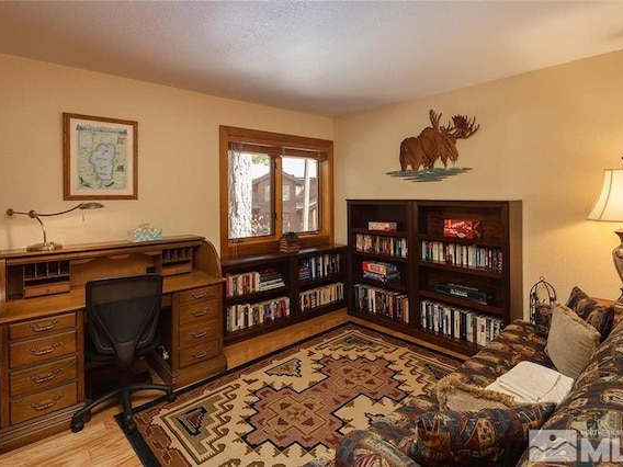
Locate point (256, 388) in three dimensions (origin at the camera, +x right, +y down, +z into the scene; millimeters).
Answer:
(-414, 1158, 2586)

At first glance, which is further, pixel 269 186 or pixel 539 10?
pixel 269 186

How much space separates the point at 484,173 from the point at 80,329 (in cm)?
339

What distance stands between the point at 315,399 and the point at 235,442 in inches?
24.5

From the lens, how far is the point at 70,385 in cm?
219

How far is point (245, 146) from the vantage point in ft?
12.1

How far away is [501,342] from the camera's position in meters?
2.25

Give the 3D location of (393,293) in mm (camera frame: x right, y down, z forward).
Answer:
(902, 659, 3823)

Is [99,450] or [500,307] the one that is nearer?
[99,450]

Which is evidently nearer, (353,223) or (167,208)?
(167,208)

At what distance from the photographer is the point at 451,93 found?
3314 mm

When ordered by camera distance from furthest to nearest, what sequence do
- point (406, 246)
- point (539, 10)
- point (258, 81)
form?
point (406, 246) > point (258, 81) > point (539, 10)

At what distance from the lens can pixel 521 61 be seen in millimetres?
2626

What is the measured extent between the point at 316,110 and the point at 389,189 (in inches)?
49.6

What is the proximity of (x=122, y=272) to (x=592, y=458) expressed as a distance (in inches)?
119

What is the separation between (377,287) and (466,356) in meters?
1.23

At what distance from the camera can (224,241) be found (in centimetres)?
354

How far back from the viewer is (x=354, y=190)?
168 inches

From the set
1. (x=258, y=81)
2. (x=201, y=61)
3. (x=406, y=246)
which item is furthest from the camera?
(x=406, y=246)

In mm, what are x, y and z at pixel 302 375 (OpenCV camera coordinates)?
(-74, 1131, 2760)

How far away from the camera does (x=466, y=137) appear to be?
10.6ft

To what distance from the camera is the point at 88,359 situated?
222 cm

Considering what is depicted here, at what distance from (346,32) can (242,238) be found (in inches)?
89.1
